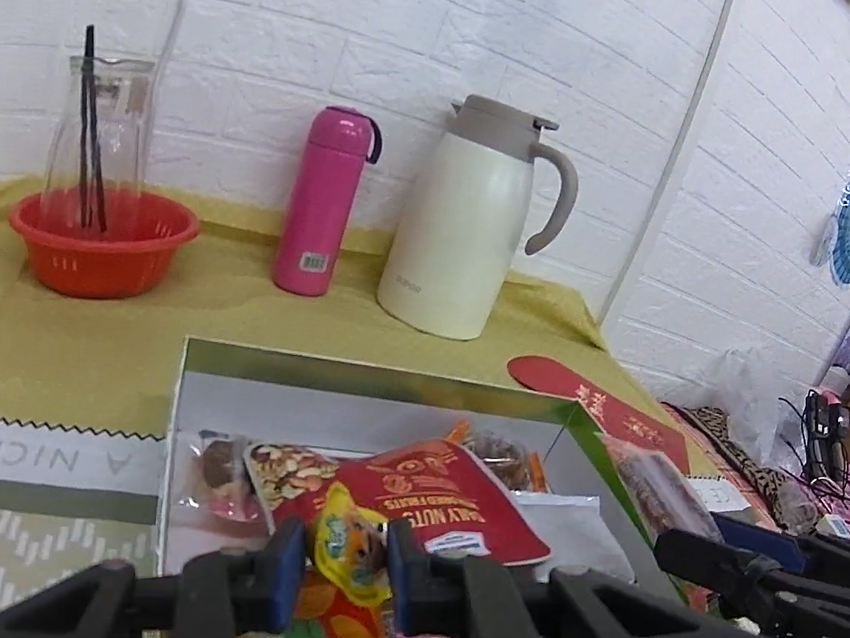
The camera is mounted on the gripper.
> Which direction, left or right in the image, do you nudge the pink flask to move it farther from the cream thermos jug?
left
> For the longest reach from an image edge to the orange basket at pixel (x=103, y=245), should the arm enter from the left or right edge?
right
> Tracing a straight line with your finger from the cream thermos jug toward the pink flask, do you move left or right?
left
